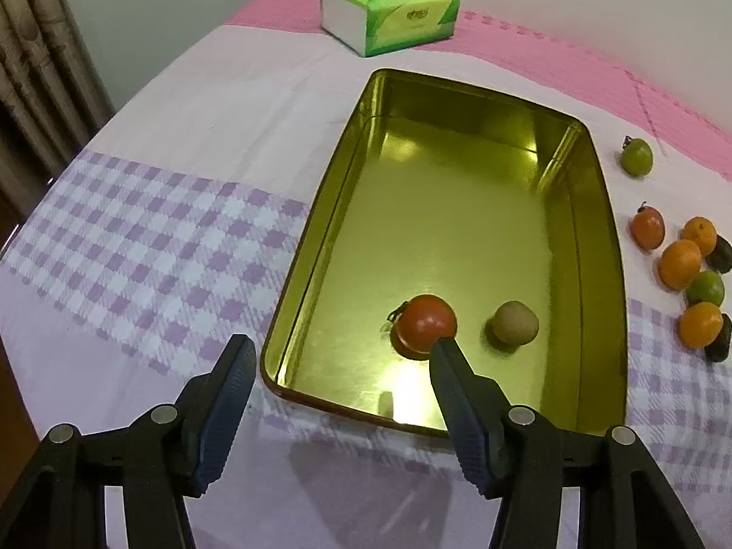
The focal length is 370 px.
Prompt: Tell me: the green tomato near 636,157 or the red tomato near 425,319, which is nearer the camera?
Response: the red tomato

